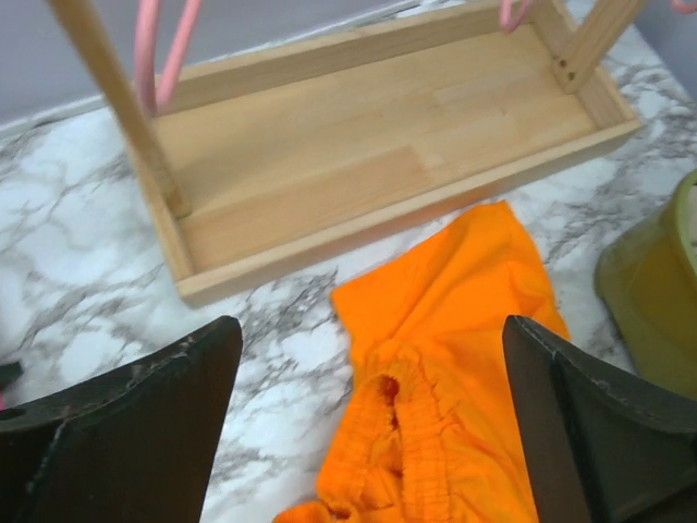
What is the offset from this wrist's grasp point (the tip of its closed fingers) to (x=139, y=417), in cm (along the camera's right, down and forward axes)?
(-4.7, 0.9, -5.7)

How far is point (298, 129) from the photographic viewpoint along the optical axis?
55.7cm

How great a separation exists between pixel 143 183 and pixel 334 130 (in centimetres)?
21.7

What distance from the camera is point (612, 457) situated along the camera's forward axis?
73 millimetres

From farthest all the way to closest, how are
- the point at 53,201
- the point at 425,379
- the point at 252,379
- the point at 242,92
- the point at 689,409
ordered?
1. the point at 242,92
2. the point at 53,201
3. the point at 252,379
4. the point at 425,379
5. the point at 689,409

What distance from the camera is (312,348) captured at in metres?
0.48

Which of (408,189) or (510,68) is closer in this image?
(408,189)

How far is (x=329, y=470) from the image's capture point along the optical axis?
410mm

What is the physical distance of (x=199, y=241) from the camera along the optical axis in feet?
1.65

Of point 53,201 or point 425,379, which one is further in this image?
point 53,201

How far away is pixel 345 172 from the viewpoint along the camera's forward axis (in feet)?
1.79

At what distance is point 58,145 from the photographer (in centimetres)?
52.9

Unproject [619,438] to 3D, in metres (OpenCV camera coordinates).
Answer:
(0.044, 0.029, 0.071)

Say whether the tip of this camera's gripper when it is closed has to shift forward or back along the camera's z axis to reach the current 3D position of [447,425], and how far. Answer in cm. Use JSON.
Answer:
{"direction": "forward", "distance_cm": 27.0}

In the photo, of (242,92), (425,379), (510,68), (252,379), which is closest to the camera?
(425,379)

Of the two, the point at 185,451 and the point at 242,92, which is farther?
the point at 242,92

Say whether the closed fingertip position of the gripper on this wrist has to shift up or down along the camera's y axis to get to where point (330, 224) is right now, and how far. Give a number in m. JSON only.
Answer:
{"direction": "up", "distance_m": 0.060}

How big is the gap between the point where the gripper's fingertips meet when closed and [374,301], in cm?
34.0

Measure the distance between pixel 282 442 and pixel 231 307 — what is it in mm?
142

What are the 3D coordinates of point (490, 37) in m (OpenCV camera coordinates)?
(0.196, -0.309, 0.633)

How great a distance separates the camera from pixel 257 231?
512mm

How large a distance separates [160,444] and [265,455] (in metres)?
0.38

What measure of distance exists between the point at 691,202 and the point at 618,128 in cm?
18.2

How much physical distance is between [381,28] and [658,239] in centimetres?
38.8

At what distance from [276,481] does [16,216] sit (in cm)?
36.5

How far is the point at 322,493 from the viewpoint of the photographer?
15.75 inches

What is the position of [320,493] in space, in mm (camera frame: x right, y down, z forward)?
(-23, 196, 400)
